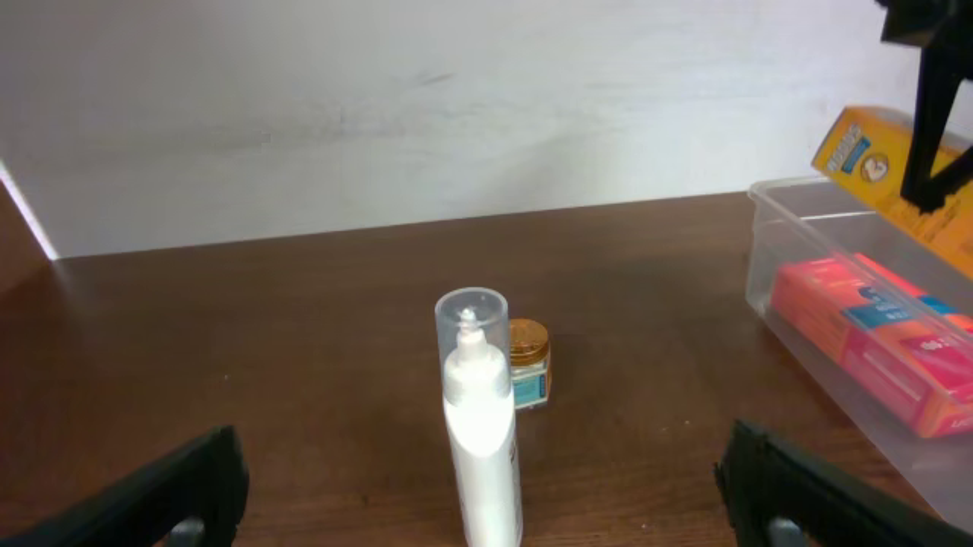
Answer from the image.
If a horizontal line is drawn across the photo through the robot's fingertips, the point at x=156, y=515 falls below it.
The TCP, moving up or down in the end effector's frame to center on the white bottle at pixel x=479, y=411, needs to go 6 cm down.
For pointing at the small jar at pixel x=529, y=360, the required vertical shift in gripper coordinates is down.
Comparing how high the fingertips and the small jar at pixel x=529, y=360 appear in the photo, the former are lower.
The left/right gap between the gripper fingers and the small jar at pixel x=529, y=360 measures 3 cm right.
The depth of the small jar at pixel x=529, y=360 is 31 cm.
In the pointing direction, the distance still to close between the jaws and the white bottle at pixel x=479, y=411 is 8 cm.
